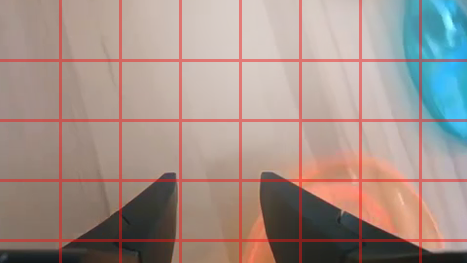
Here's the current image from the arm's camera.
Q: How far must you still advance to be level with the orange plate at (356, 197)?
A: Estimated 7.1cm.
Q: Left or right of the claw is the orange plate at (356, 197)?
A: Right, as far as I can tell.
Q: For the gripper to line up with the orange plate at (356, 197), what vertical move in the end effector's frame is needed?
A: Move 5.1cm down.
